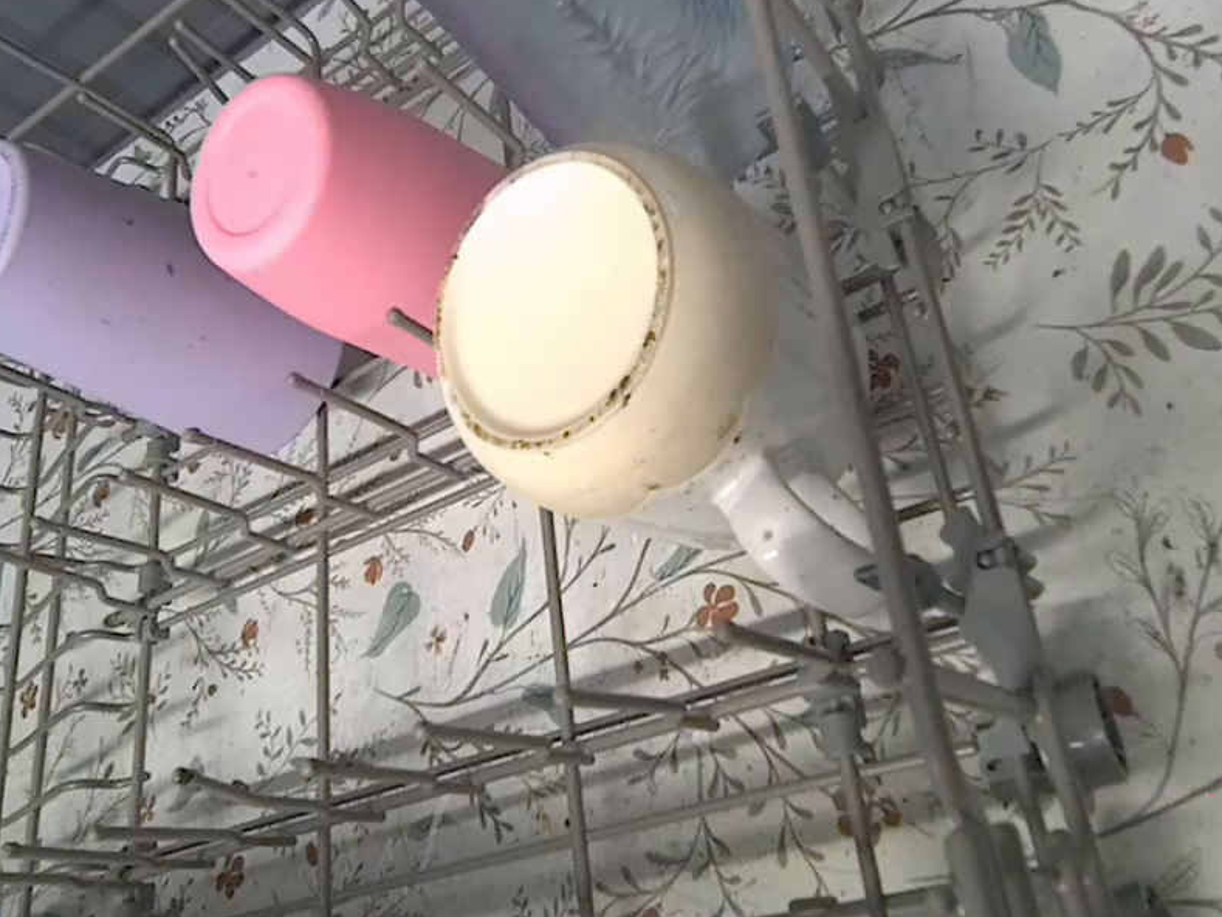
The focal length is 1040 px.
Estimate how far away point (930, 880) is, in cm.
28.4
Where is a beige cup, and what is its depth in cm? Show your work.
Pixel: (628, 327)
Opposite edges: (635, 526), (751, 210)
Apparent size = √((751 - 635)² + (526 - 210)²) = 337 px
Real size ≈ 7.4 cm
Depth = focal length × real size / apparent size = 1040 × 7.4 / 337 = 22.8 cm
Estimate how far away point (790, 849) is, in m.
0.309
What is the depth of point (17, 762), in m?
0.541
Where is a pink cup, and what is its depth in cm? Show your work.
Pixel: (338, 197)
Opposite edges: (295, 316), (382, 104)
Apparent size = √((382 - 295)² + (316 - 104)²) = 229 px
Real size ≈ 6.7 cm
Depth = focal length × real size / apparent size = 1040 × 6.7 / 229 = 30.4 cm
